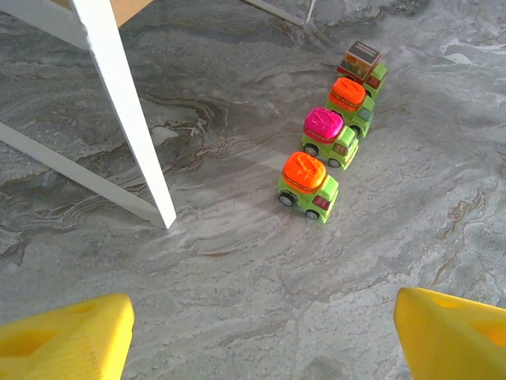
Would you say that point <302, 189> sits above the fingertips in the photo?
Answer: yes
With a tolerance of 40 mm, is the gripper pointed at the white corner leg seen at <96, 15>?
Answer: no
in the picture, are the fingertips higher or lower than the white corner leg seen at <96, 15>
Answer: lower
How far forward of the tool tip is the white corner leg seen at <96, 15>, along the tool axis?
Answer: roughly 2.8 cm
